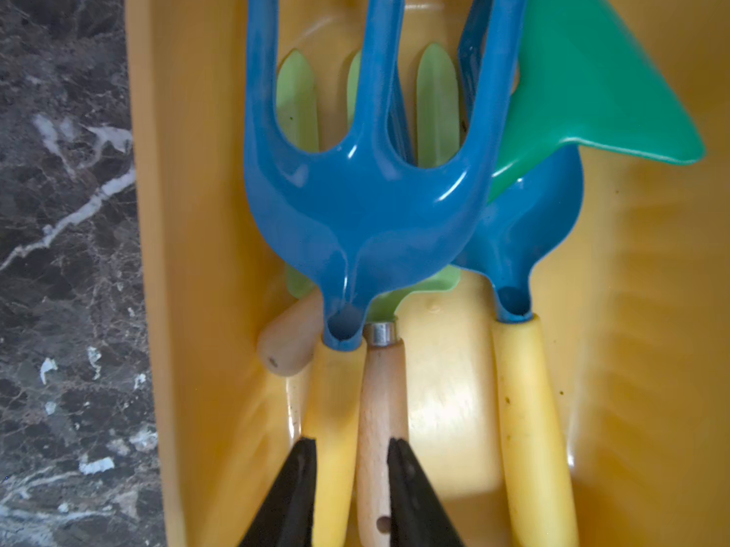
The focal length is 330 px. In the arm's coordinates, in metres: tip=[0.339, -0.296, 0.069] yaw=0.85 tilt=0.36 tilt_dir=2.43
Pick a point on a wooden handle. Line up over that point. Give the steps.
Wooden handle: pixel (382, 423)
Where the gripper would land: (351, 430)
Error right in the picture ≈ 0.012 m
Error up in the picture ≈ -0.006 m (as if seen from straight overhead; perspective puts the point's pixel above the landing spot)
Picture right, in the arm's axes = (cos(yaw), sin(yaw)) = (cos(0.85), sin(0.85)) = (0.660, 0.751)
Picture up, in the arm's axes = (-sin(yaw), cos(yaw)) = (-0.751, 0.660)
Move = error right × picture right + error up × picture up = 0.012 × (0.660, 0.751) + (-0.006) × (-0.751, 0.660) = (0.012, 0.005) m
Goal = tip + move = (0.339, -0.296) + (0.012, 0.005) = (0.351, -0.291) m
Distance to move = √(0.012² + 0.005²) = 0.013 m
Lined up already (within 0.02 m)? 0.013 < 0.02, so yes
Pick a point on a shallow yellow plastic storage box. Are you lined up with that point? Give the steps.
Shallow yellow plastic storage box: pixel (685, 288)
Where the gripper would land: (351, 430)
Error right in the picture ≈ 0.110 m
Error up in the picture ≈ 0.042 m
Picture right, in the arm's axes = (cos(yaw), sin(yaw)) = (cos(0.85), sin(0.85)) = (0.660, 0.751)
Picture up, in the arm's axes = (-sin(yaw), cos(yaw)) = (-0.751, 0.660)
Move = error right × picture right + error up × picture up = 0.110 × (0.660, 0.751) + 0.042 × (-0.751, 0.660) = (0.041, 0.110) m
Goal = tip + move = (0.339, -0.296) + (0.041, 0.110) = (0.380, -0.186) m
Distance to move = √(0.041² + 0.110²) = 0.117 m
Lined up (within 0.02 m)? 0.117 ≥ 0.02, so no
